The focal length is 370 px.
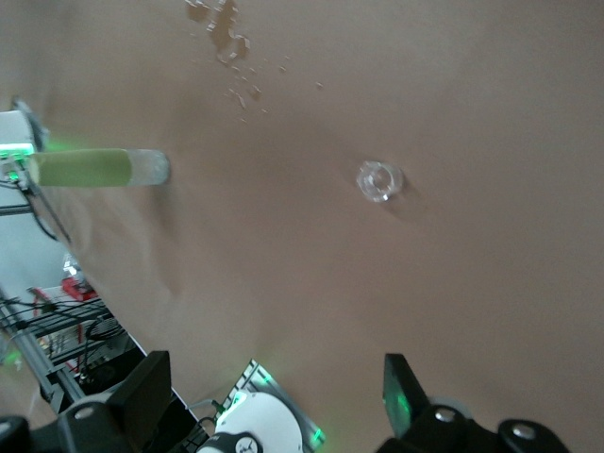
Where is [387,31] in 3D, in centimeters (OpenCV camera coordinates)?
(11.1, -26.2, 48.4)

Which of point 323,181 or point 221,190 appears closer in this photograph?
point 323,181

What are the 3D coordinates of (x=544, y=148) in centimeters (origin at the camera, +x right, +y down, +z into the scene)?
(27.5, -9.1, 41.5)

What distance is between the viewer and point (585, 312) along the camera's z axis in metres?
0.420

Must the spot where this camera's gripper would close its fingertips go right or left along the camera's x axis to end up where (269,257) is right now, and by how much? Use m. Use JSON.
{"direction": "left", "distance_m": 0.051}

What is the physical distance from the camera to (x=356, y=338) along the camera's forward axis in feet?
1.918

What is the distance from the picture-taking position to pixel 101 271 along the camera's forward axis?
94.5 cm

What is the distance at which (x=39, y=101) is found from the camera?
0.978m

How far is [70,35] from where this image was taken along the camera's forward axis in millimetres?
857

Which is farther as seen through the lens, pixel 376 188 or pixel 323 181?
pixel 323 181

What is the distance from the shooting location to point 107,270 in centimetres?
93.1

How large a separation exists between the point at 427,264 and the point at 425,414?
422mm

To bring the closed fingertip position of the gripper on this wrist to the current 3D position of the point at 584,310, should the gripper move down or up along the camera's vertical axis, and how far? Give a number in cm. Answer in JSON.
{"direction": "down", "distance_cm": 3.5}

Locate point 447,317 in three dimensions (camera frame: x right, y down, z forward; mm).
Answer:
(198, 124, 503)

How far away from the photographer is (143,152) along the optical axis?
71.9 centimetres

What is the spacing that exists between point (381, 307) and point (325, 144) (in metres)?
0.262

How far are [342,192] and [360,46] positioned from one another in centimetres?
20.7

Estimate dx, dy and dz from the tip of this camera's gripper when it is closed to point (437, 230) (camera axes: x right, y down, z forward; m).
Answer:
(0.190, -0.056, 0.328)

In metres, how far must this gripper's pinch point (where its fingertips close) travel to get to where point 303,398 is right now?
0.559

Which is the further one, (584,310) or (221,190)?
(221,190)

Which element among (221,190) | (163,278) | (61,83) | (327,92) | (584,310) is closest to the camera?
(584,310)

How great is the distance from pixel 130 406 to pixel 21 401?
1.782 meters

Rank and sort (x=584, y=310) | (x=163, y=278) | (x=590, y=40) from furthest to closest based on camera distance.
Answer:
1. (x=163, y=278)
2. (x=584, y=310)
3. (x=590, y=40)

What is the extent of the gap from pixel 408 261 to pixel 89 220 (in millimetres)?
820

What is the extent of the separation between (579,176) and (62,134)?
1095 mm

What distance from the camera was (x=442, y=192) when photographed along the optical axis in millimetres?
481

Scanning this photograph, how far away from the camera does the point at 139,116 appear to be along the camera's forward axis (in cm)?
77.4
